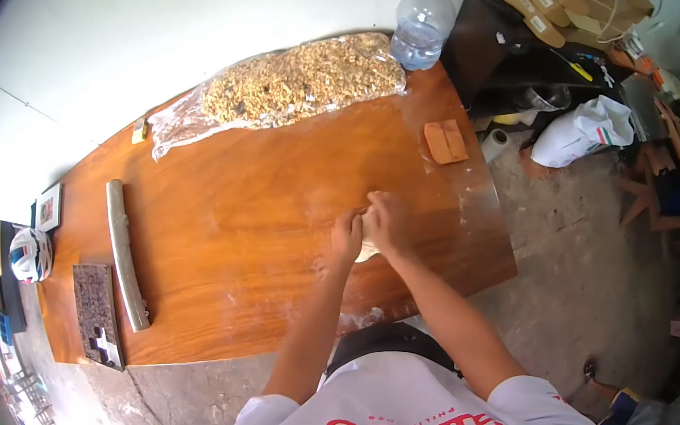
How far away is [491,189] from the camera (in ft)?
2.378

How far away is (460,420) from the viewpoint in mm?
199

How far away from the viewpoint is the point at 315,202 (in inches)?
28.93

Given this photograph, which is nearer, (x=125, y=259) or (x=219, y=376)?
(x=125, y=259)

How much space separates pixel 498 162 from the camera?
1.509 meters

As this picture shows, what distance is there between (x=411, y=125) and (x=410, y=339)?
1.914ft

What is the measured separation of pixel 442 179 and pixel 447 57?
1.844 ft

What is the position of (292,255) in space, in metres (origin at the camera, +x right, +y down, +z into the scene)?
(-0.129, 0.115, 0.717)

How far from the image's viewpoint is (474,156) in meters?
0.732

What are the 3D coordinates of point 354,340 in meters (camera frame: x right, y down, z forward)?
(0.030, 0.276, 0.541)

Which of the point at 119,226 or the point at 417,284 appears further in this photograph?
the point at 119,226

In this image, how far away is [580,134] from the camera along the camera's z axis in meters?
0.998

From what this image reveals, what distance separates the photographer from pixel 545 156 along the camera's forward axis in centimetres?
139.3

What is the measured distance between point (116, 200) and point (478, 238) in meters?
1.166

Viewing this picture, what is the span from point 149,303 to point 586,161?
2.767 metres

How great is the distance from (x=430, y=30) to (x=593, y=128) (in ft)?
3.632

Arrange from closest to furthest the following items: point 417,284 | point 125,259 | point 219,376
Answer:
point 417,284
point 125,259
point 219,376

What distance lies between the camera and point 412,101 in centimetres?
75.6

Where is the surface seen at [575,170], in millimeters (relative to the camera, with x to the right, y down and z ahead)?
(1760, -358, 1462)

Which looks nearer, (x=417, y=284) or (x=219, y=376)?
(x=417, y=284)

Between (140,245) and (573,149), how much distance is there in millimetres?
2121

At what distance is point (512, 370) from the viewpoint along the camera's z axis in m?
0.273

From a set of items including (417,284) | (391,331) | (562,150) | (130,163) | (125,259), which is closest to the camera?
(417,284)
